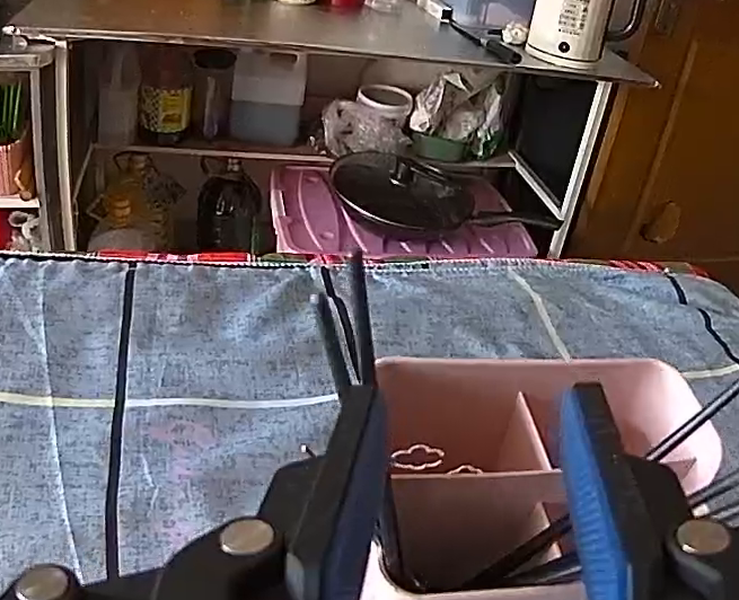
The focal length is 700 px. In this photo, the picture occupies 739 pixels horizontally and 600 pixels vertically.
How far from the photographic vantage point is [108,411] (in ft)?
1.359

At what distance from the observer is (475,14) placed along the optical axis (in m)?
1.349

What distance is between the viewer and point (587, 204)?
1.541 metres

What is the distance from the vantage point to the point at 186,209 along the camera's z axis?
162.0 centimetres

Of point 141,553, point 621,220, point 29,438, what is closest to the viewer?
point 141,553

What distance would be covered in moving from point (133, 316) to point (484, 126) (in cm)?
124.2

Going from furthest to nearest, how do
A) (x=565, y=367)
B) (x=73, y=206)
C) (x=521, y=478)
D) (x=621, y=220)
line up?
(x=621, y=220) → (x=73, y=206) → (x=565, y=367) → (x=521, y=478)

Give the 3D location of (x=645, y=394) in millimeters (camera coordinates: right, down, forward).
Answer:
(128, 46, 306)

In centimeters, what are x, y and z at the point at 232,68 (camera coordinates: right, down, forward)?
(-30.0, -48.2, 140.0)

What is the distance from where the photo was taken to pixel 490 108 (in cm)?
155.0

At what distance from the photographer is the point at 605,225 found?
5.203ft

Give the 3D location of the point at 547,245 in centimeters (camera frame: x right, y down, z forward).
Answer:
(38.9, -11.8, 148.4)

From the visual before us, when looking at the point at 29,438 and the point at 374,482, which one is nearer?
the point at 374,482

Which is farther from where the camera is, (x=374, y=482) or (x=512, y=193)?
(x=512, y=193)

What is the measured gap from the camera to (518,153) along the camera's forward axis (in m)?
1.636

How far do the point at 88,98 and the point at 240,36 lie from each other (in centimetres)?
43.5

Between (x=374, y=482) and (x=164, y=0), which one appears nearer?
(x=374, y=482)

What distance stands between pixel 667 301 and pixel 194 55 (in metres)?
1.155

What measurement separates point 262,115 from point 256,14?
28.2 cm

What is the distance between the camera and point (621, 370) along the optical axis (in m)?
0.304

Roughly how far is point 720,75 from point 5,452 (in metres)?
1.570

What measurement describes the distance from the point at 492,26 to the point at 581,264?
893 millimetres

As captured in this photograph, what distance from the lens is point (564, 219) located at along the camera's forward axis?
1.411m
